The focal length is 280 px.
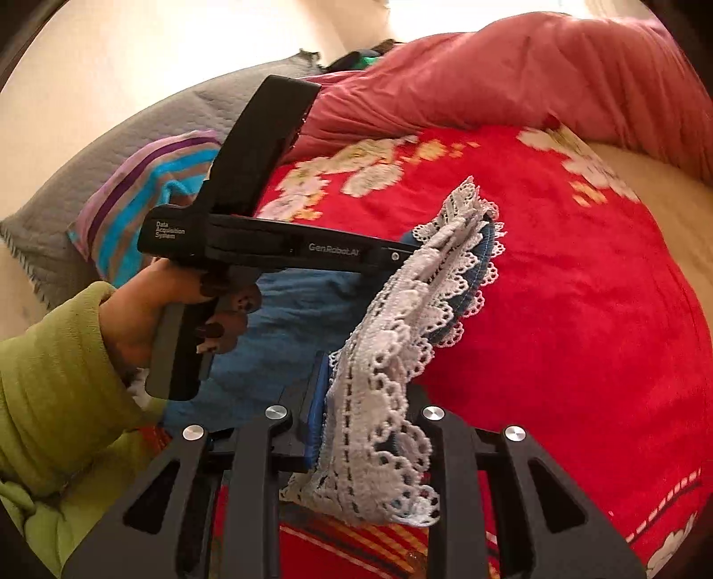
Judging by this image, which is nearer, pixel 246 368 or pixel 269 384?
pixel 269 384

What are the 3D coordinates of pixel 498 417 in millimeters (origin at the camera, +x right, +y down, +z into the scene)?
(78, 66, 121)

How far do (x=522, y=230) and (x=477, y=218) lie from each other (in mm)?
118

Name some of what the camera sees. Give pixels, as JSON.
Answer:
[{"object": "white lace hem", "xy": [383, 401]}, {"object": "green sleeve", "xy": [58, 379]}]

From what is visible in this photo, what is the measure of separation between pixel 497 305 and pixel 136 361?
0.248 m

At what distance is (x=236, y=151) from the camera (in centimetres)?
10.6

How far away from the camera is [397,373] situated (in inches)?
3.58

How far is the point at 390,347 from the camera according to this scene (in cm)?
9.3

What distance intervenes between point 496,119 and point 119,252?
3.126 feet

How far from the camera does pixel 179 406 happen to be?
8.10 inches

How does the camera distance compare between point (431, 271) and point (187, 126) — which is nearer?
point (431, 271)

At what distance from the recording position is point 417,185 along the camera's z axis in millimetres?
365

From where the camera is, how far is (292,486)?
3.39 inches

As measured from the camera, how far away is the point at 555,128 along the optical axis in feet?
1.071

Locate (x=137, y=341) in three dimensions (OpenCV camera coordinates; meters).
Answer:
(-0.136, 0.030, 0.130)

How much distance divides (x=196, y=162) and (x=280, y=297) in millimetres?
714

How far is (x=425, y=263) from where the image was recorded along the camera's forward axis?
0.121 meters

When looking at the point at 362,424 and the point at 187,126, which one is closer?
the point at 362,424
